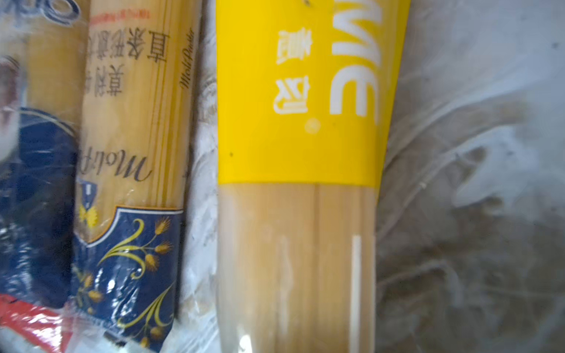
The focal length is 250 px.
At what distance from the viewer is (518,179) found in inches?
3.16

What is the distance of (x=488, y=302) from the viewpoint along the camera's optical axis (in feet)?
0.266

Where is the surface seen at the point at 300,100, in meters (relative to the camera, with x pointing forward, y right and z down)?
(0.062, 0.005, -0.017)

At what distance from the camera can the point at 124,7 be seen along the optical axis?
13.7 cm

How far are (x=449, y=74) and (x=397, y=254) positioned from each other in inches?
2.67

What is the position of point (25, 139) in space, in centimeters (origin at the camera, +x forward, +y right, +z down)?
(14.6, -14.0, -1.8)

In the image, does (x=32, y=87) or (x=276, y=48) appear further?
(x=32, y=87)

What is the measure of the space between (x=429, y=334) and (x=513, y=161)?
0.066 metres

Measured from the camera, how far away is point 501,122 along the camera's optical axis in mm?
84

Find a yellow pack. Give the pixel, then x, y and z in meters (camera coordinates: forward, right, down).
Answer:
(293, 87), at (0.063, 0.003, -0.020)

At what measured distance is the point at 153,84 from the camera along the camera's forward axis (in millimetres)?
133

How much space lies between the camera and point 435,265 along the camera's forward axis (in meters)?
0.089

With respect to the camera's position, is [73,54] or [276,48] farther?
[73,54]

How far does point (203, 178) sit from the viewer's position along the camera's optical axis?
5.72 inches

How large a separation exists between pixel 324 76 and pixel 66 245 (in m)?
0.171

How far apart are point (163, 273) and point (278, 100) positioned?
0.384 feet

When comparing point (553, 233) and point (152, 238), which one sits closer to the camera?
point (553, 233)

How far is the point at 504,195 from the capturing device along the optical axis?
82 mm
